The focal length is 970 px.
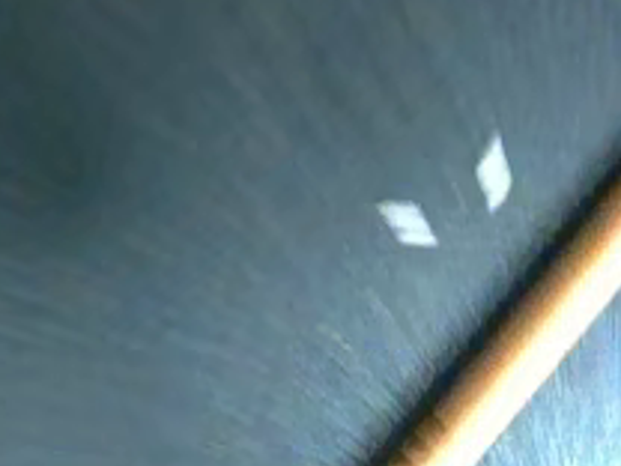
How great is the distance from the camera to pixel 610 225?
154 mm

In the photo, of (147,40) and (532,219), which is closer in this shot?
(147,40)

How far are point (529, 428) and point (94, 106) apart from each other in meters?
0.087

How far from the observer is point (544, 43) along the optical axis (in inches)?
5.67

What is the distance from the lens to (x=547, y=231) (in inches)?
5.98

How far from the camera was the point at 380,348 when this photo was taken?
14.8 centimetres

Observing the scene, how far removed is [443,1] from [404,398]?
0.196 ft

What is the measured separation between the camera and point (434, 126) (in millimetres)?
142

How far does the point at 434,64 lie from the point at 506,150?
1.8 centimetres

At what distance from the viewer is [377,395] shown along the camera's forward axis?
150 millimetres

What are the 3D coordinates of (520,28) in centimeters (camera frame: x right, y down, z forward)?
(3.0, -2.9, 14.2)

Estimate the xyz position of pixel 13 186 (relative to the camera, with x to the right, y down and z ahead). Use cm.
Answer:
(-3.9, -0.6, 12.6)

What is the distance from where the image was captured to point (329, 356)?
0.479 feet

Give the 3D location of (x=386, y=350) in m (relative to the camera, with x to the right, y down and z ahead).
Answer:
(0.012, 0.018, 0.149)

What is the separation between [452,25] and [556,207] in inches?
1.31

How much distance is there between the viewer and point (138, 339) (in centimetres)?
13.6

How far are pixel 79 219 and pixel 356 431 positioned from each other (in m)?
0.054

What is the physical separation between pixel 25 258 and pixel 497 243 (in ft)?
0.229

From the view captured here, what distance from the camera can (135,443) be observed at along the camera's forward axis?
14.0cm
